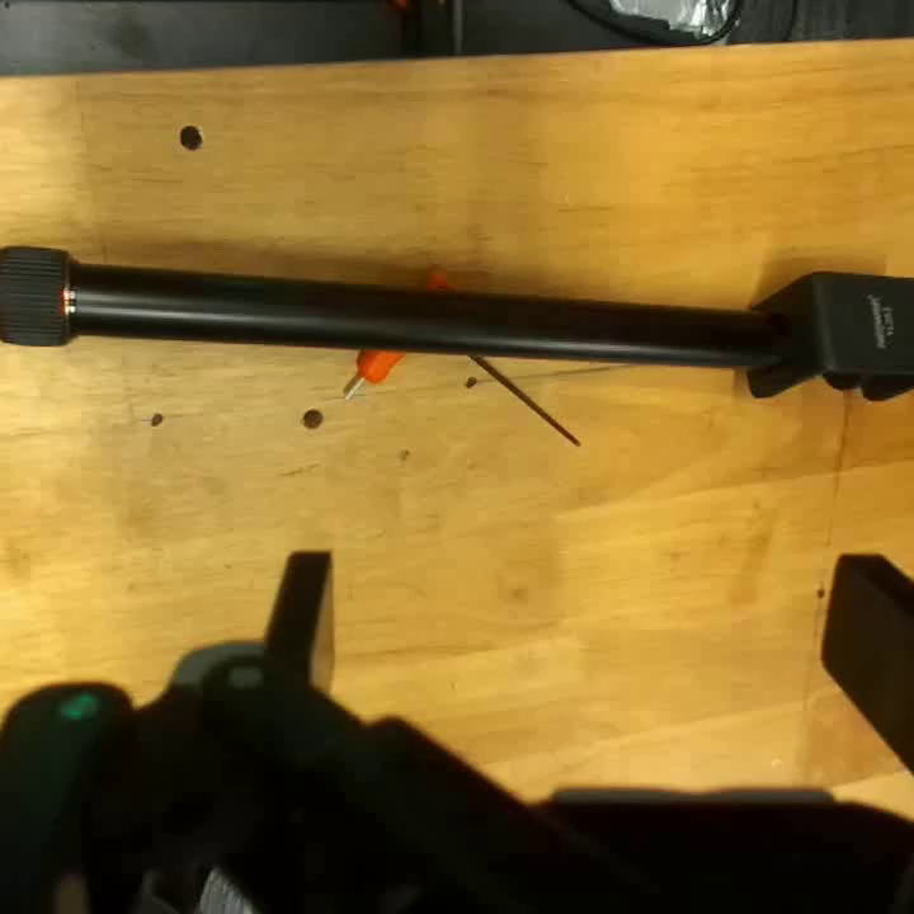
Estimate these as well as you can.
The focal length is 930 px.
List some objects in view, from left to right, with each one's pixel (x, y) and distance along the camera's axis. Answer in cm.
1. black telescopic pole: [107, 301]; 35.0 cm
2. orange screwdriver: [373, 367]; 42.4 cm

